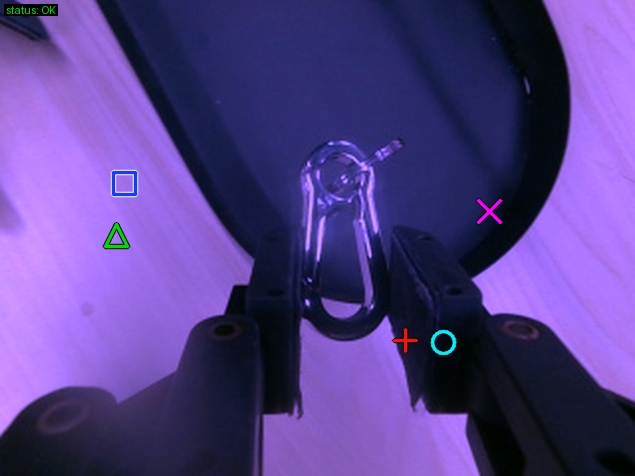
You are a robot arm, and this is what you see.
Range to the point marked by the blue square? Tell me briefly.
It's 20 centimeters away.
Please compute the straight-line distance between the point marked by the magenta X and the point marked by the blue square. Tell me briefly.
approx 17 centimeters
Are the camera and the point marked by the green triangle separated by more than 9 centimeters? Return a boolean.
True
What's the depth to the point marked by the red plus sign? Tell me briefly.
The point marked by the red plus sign sits about 9 centimeters away.
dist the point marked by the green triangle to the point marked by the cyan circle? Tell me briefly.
It's about 17 centimeters.
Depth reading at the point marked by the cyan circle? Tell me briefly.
About 7 centimeters from the camera.
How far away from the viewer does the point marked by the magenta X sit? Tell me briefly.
20 centimeters.
